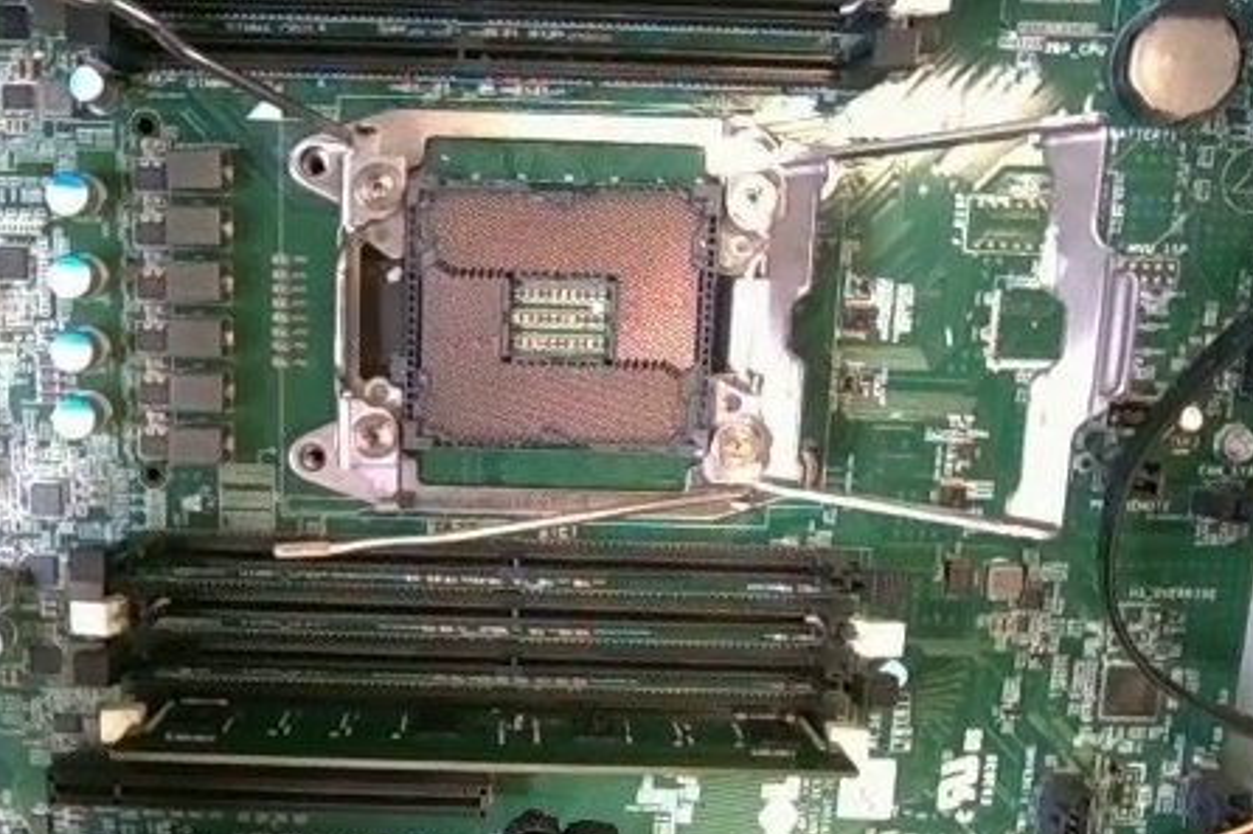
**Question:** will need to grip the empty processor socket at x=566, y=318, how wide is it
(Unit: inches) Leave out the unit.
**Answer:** 2.2

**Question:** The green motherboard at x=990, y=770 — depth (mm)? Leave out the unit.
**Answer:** 228

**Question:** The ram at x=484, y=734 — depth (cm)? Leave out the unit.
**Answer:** 20.9

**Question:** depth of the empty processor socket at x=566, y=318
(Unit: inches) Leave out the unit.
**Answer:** 8.3

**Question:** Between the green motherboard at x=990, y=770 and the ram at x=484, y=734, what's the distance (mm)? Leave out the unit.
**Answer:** 107

